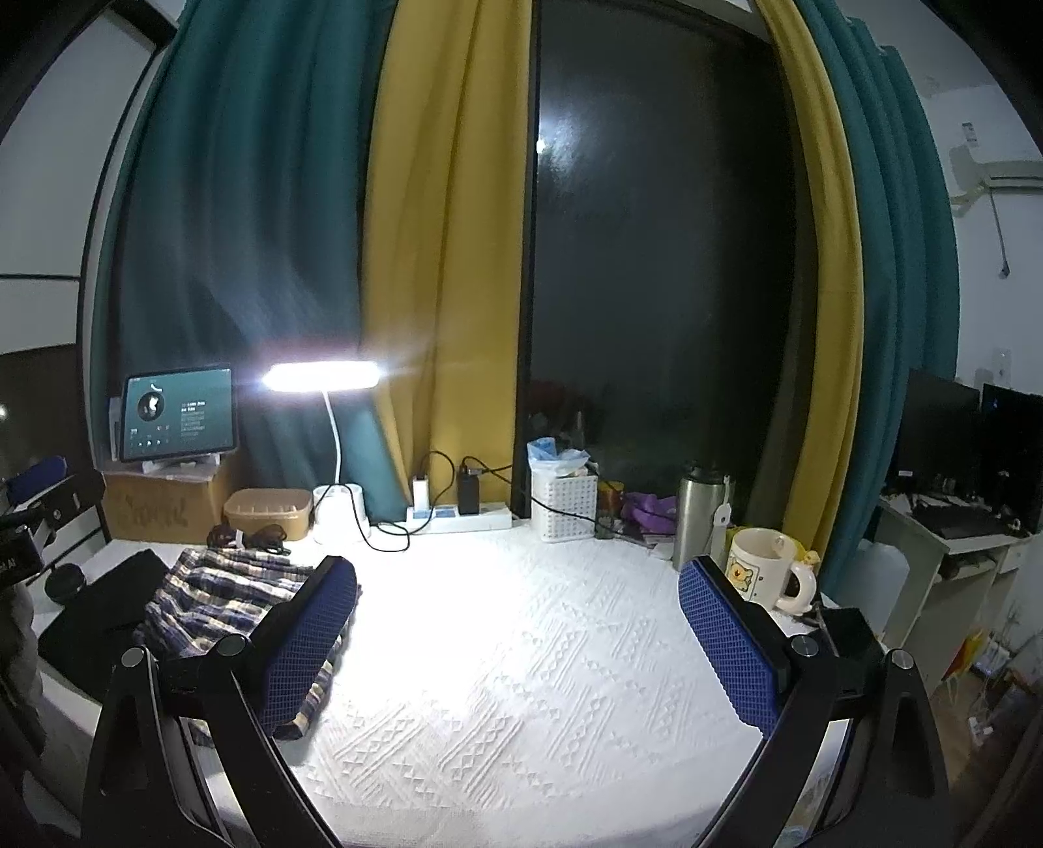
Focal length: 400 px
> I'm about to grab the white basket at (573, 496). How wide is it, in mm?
107 mm
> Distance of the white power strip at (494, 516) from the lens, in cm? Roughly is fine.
69 cm
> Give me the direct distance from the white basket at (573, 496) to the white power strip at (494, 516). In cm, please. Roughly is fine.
15 cm
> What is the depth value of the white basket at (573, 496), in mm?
629 mm
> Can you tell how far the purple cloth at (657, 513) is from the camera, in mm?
611 mm
